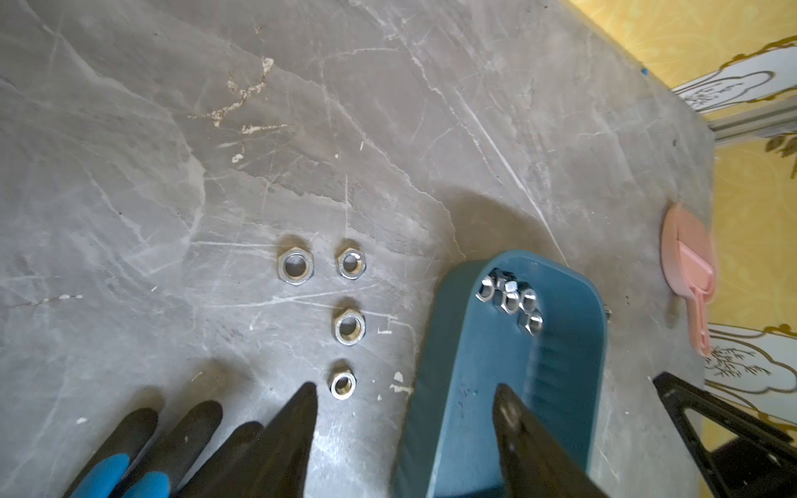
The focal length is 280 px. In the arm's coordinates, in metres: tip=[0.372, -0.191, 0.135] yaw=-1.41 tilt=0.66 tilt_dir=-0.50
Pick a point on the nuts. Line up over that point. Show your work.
Nuts: pixel (337, 328)
Spot straight below the gripper: (326, 318)
Offset right in the picture ≈ 0.006 m
Offset up in the picture ≈ -0.005 m
Picture right, in the arm's axes = (cos(yaw), sin(yaw)) = (cos(-1.41), sin(-1.41)) = (0.160, -0.987)
Picture up, in the arm's axes = (-sin(yaw), cos(yaw)) = (0.987, 0.160)
Move = offset right · picture right + offset up · picture up = 0.006 · (0.160, -0.987) + (-0.005) · (0.987, 0.160) = (-0.004, -0.007) m
Goal = tip + move = (0.372, -0.191) + (-0.004, -0.007) = (0.368, -0.198) m
Distance to move = √((-0.004)² + (-0.007)²) = 0.008 m
Lined up already (within 0.02 m)? 0.008 < 0.02, so yes
